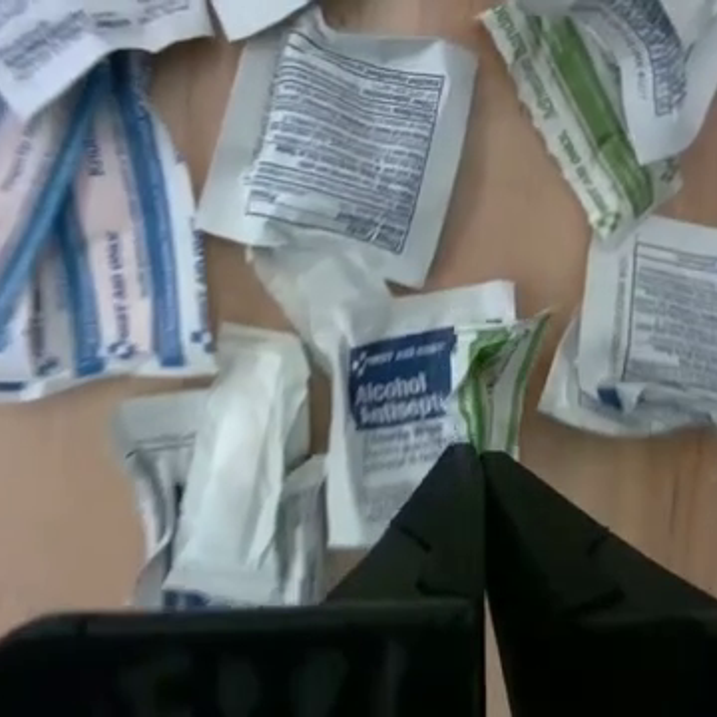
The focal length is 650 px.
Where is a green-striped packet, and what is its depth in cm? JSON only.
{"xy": [562, 68], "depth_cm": 12.6}
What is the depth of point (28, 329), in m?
0.13
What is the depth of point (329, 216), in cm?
12.9
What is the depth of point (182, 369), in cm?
13.1
